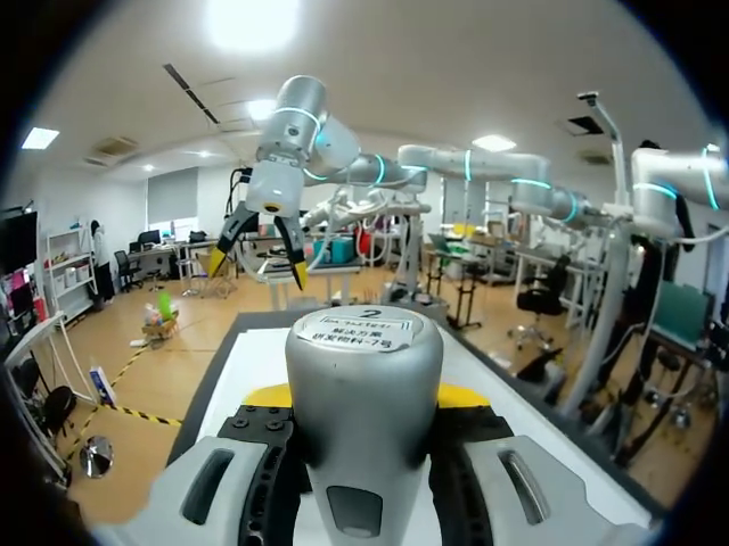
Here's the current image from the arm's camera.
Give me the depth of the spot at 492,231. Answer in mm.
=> 3917 mm
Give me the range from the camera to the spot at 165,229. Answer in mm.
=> 3956 mm
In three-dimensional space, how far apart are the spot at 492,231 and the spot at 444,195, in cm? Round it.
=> 139 cm
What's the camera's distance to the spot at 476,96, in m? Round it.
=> 1.97 m
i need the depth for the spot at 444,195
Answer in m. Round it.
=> 4.74 m
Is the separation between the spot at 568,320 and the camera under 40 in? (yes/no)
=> no
